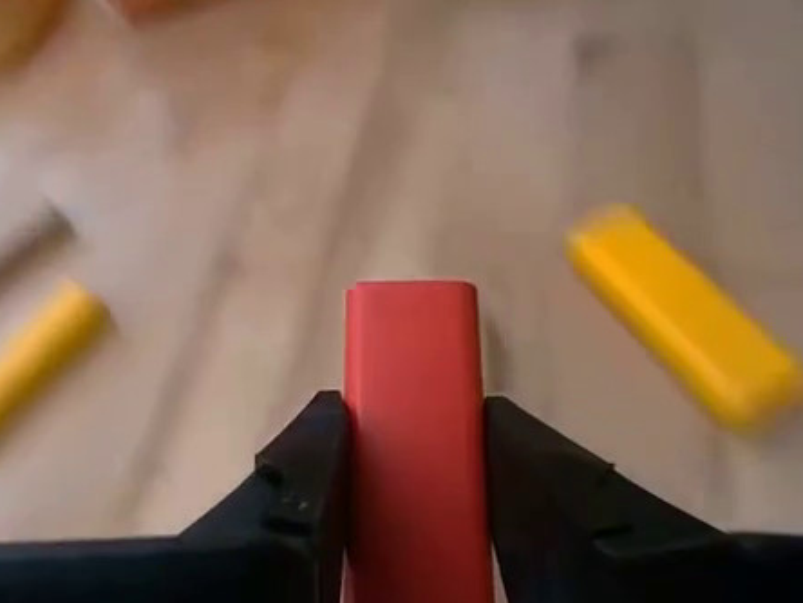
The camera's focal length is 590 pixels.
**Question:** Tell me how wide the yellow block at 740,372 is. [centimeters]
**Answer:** It measures about 2.7 cm.

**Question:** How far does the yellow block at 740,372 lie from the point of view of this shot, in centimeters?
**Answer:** 16.5 cm.

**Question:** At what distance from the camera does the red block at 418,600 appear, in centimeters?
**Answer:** I'd estimate 9.0 cm.

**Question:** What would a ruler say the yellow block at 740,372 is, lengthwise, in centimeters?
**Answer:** 8.1 cm end to end.

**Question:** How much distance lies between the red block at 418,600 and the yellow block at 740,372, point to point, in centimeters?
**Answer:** approx 12.8 cm

